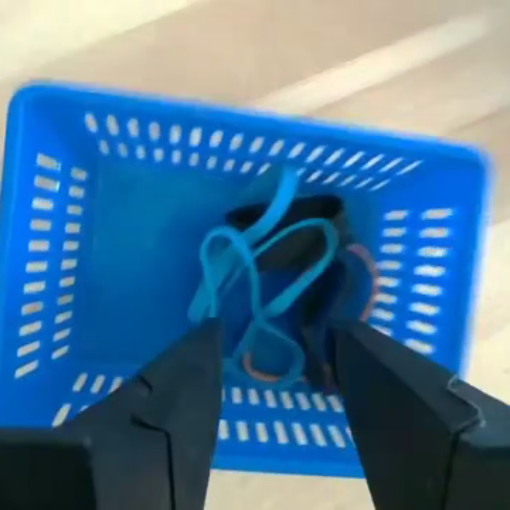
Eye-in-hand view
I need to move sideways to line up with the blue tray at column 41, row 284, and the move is seventy-eight millimetres left.
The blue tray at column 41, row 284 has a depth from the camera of one hundred fifty-nine millimetres.
